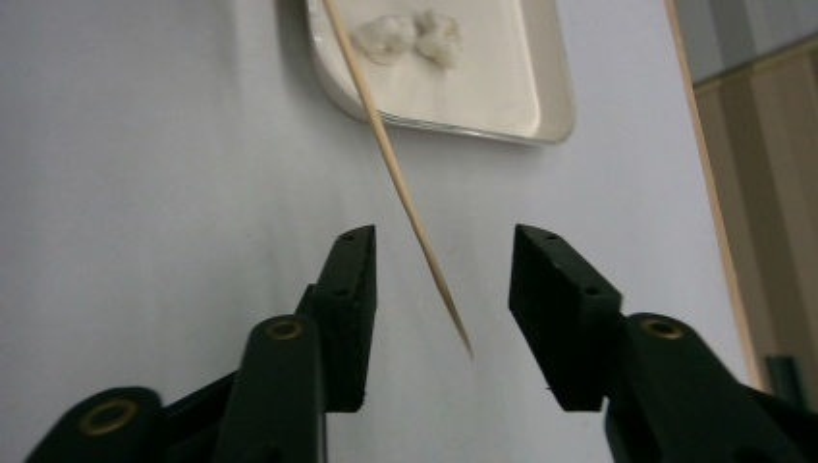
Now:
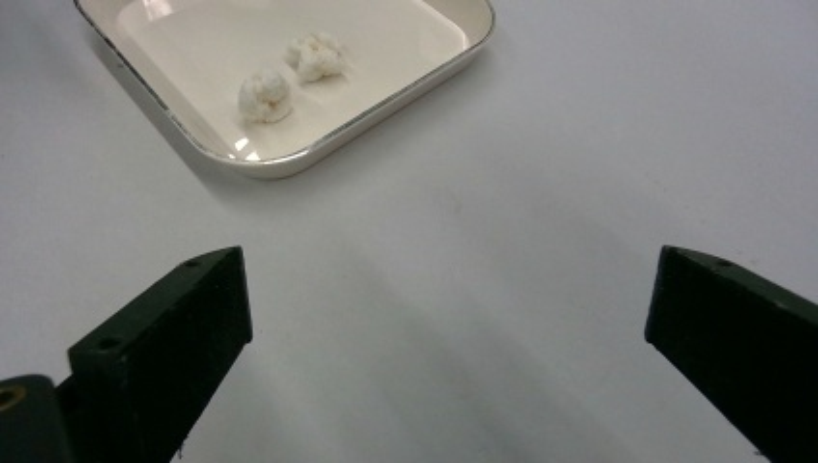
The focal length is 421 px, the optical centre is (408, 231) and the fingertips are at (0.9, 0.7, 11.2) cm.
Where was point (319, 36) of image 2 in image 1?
[458, 28]
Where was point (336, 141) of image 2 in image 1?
[411, 127]
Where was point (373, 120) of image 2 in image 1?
[443, 131]
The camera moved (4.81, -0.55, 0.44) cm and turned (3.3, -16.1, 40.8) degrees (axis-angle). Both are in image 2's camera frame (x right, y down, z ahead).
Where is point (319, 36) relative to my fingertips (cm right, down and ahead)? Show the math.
Same point in image 1: (458, 28)
Lens distortion: small
Without the rotation = (458, 28) rotated by (-3.3, 16.1, -40.8) degrees = (430, 27)
Shift in x = 430 - 319 = 111 px
Pixels from centre = 430 - 408 = 22 px
Depth = (focal length * move right - pixels from centre * move ahead) / shift = (421 * 4.81 - 22 * 0.44) / 111 = (2025.01 - 9.68) / 111 = 2015.33 / 111 = 18.2 cm
Right of the camera = (x - centre x) * depth / focal length = (319 - 408) * 18.2 / 421 = -3.8 cm
Down from the camera = (y - centre y) * depth / focal length = (36 - 231) * 18.2 / 421 = -8.4 cm
Offset = (right, down, depth) - fingertips = (-3.8, -8.4, 18.2) - (0.9, 0.7, 11.2) = (-4.7, -9.1, 7.0) cm
Between the fingers? no
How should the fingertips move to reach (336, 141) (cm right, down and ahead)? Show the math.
Same point in image 1: (411, 127)
Lens distortion: small
Without the rotation = (411, 127) rotated by (-3.3, 16.1, -40.8) degrees = (459, 132)
Shift in x = 459 - 336 = 123 px
Pixels from centre = 459 - 408 = 51 px
Depth = (focal length * move right - pixels from centre * move ahead) / shift = (421 * 4.81 - 51 * 0.44) / 123 = (2025.01 - 22.44) / 123 = 2002.57 / 123 = 16.3 cm
Right of the camera = (x - centre x) * depth / focal length = (336 - 408) * 16.3 / 421 = -2.8 cm
Down from the camera = (y - centre y) * depth / focal length = (141 - 231) * 16.3 / 421 = -3.5 cm
Offset = (right, down, depth) - fingertips = (-2.8, -3.5, 16.3) - (0.9, 0.7, 11.2) = (-3.7, -4.2, 5.1) cm
Between the fingers? no
